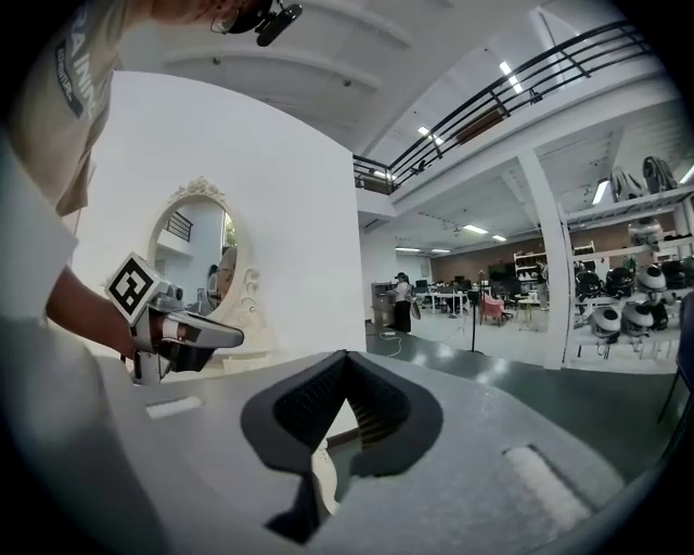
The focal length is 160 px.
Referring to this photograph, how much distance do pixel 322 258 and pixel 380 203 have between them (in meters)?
2.57

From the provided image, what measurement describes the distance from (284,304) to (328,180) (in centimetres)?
75.1

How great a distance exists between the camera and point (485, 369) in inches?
55.00

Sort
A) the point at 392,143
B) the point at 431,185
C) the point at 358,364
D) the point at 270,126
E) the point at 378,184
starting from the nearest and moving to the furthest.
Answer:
the point at 358,364 → the point at 270,126 → the point at 431,185 → the point at 378,184 → the point at 392,143

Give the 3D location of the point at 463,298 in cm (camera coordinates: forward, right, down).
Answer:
(412.1, 335.7, 73.4)

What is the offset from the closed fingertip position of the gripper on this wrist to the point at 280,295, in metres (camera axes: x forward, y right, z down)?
(0.639, -0.305, 0.053)

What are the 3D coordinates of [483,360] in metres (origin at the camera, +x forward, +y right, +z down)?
(1.597, 1.740, 1.114)

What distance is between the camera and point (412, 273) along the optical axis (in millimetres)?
4993

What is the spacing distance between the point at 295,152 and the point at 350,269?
0.78m

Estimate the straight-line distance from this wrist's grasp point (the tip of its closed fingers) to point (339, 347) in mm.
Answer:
829

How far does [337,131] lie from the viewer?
3.48 m

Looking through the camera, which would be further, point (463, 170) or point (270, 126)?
point (463, 170)

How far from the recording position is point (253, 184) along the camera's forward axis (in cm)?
71.6

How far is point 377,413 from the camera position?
71 millimetres

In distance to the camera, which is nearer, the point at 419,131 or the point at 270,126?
the point at 270,126

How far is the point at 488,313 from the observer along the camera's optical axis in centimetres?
312.7

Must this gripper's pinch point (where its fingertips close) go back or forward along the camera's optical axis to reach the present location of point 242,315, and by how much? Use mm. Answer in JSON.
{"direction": "forward", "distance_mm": 516}

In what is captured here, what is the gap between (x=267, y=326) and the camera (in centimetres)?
69.0

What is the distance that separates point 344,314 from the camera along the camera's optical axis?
88.8cm

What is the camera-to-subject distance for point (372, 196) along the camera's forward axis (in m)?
2.92

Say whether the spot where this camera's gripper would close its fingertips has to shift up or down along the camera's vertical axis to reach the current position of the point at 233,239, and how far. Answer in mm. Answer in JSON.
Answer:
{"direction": "up", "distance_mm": 211}

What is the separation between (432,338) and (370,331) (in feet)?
3.92

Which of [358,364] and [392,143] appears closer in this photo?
[358,364]

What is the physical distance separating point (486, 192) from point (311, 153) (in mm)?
2788

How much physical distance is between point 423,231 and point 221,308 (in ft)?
14.71

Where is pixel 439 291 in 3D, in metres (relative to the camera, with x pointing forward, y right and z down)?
(4.500, 2.771, 0.535)

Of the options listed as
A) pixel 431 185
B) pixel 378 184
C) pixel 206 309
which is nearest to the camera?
pixel 206 309
